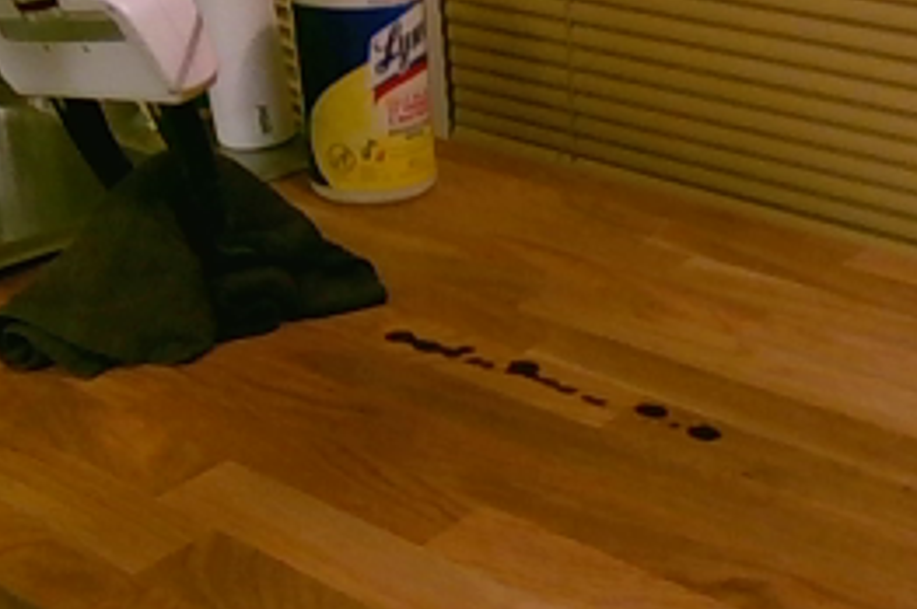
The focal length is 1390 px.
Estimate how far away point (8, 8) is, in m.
0.872
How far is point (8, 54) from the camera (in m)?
0.907
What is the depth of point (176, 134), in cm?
86.8
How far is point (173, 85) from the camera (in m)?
0.816
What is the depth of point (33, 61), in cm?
89.3
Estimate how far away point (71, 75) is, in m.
0.875
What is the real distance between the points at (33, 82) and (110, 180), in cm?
7.7
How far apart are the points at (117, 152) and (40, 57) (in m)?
0.081
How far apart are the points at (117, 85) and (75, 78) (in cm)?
4.5
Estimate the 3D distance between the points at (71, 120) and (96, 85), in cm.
7.4
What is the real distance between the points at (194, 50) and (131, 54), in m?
0.037
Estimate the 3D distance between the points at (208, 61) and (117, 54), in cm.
5.4
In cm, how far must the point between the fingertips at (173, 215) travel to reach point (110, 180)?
5.0
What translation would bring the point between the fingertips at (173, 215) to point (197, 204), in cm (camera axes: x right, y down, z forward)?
3.1, 0.1, -4.4
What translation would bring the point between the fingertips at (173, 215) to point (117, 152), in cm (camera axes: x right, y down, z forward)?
-3.9, -4.3, 0.2
